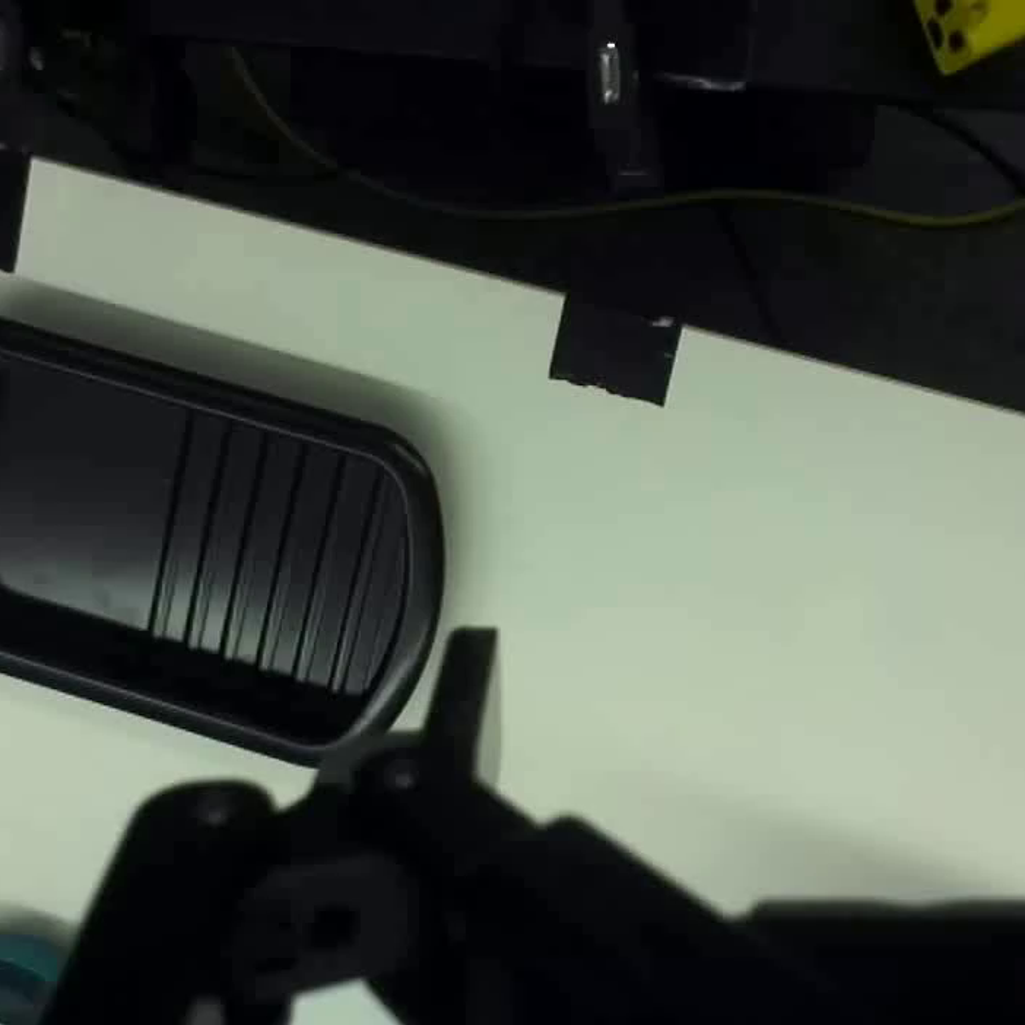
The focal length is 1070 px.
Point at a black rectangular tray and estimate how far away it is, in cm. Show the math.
Location: (158, 535)
Endpoints: (106, 703), (199, 377)
Span in pixels = √((199 - 106)² + (703 - 377)²) = 339 px
Real span ≈ 14.8 cm
Distance from the camera = focal length × real span / span in pixels = 1070 × 14.8 / 339 = 46.7 cm
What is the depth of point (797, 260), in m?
1.150
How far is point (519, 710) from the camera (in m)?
0.476
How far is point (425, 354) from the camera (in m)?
0.456
